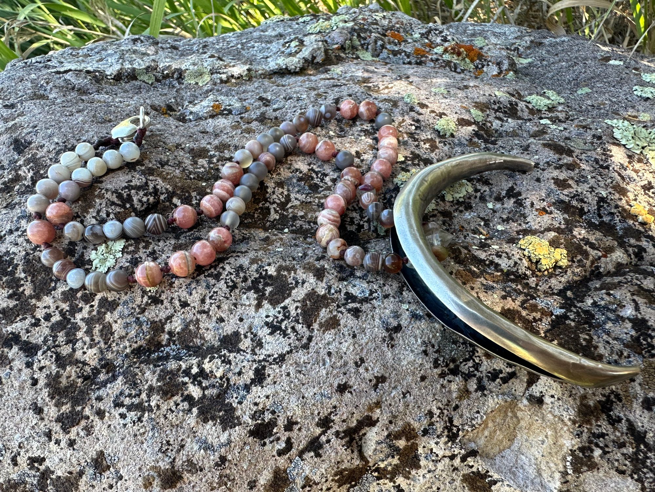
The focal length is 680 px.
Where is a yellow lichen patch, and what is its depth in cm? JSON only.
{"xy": [543, 253], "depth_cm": 27.0}
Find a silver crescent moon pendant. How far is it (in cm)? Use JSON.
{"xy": [463, 300], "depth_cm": 23.4}
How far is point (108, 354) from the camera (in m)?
0.243
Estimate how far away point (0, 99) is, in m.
0.327
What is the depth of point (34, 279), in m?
0.262
